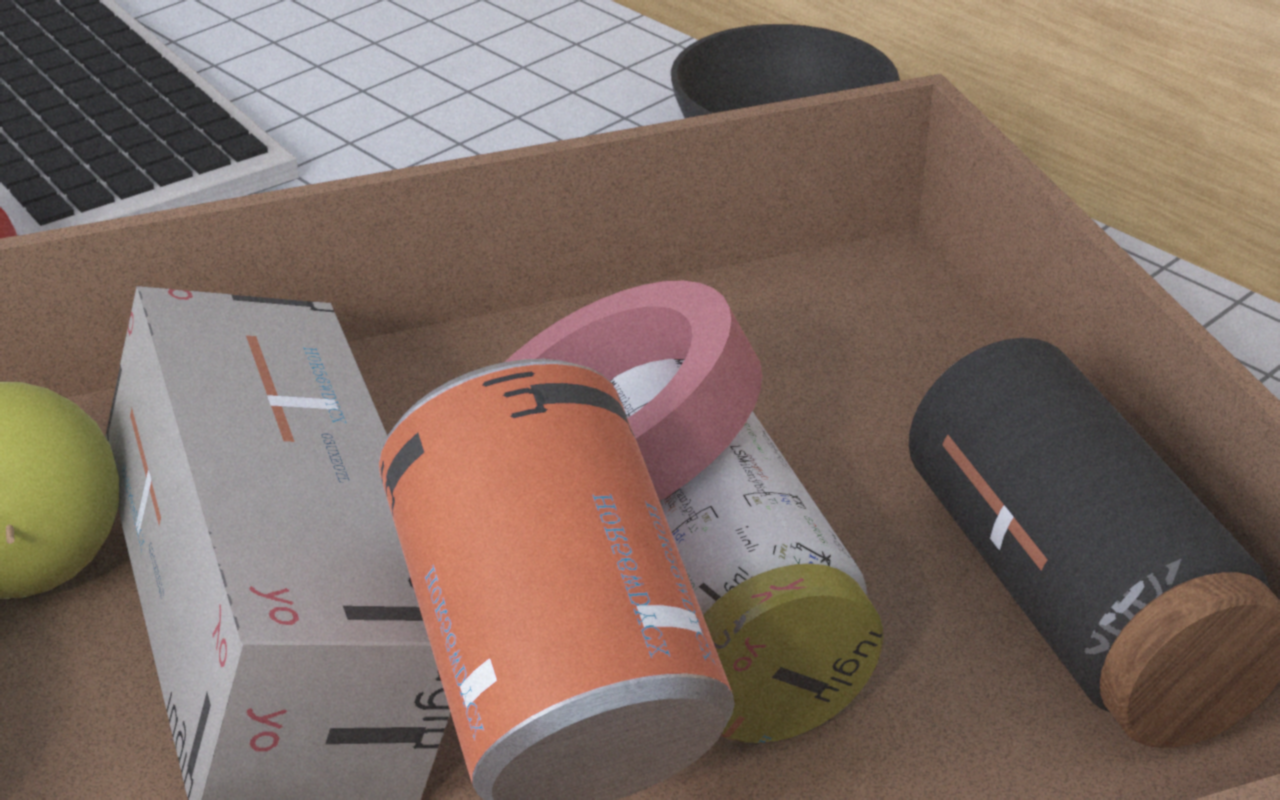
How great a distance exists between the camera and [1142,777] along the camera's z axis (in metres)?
0.629

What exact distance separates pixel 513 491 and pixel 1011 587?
0.674ft

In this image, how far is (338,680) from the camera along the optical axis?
57.3 cm

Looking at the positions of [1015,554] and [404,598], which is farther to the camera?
[1015,554]

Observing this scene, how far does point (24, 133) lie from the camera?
3.047 ft

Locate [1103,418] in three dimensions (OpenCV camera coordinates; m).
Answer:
(0.156, 0.006, 0.670)

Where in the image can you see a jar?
[1099,543]

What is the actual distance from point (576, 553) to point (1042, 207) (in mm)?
329

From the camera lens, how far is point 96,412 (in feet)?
2.558

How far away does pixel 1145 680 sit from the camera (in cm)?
60.6

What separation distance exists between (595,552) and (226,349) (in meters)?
0.206

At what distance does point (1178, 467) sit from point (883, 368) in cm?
13.3

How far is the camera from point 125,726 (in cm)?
64.5

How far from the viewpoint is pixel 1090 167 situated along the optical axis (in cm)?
109.1

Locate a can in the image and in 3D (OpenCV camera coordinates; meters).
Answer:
(551, 586), at (-0.023, 0.049, 0.521)

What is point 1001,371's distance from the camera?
0.690 metres

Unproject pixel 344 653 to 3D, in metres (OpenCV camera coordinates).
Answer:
(-0.084, 0.072, 0.567)

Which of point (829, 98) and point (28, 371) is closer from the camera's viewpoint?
point (28, 371)

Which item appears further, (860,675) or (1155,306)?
(1155,306)
